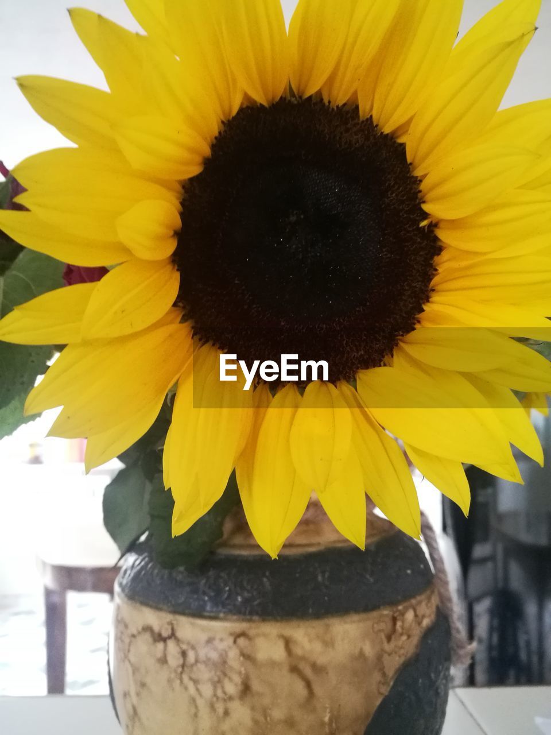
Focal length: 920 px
Which is the closer of the two, the twine cord on vase or pixel (407,163)?
a) pixel (407,163)
b) the twine cord on vase
a
Compare the depth of pixel (169,6) and pixel (294,399). Which is farther?
a) pixel (169,6)
b) pixel (294,399)
b
how far between the twine cord on vase seen at (447,598) and the yellow petal seen at (206,433)
a) 9.0cm
b) 16.0cm
b
